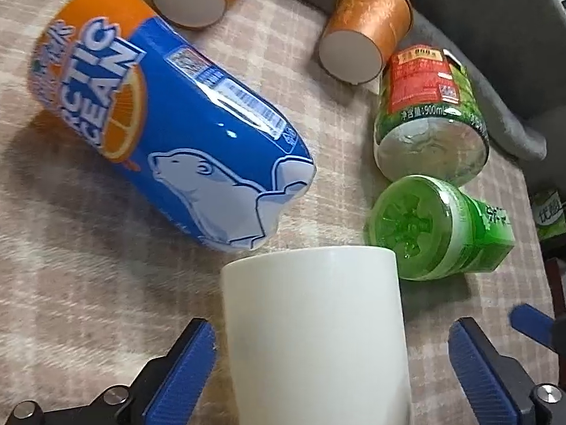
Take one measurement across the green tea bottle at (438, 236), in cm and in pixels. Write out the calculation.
Real size ≈ 5.8 cm
Opposite edges: (418, 280), (460, 190)
Size in the image = √((460 − 418)² + (280 − 190)²) = 99 px
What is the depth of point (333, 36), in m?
0.230
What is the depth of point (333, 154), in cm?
23.5
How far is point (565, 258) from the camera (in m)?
0.838
